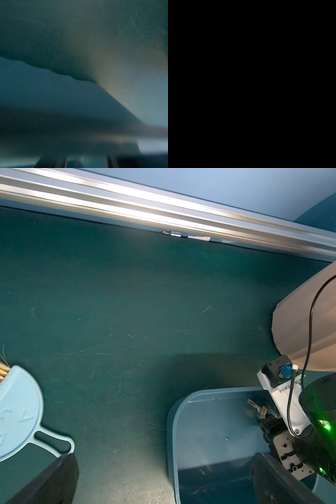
How close are the fingertips to the metal key blade at [257, 408], distance-wise in centimetres? Answer in JSON.
=> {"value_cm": 30.3}
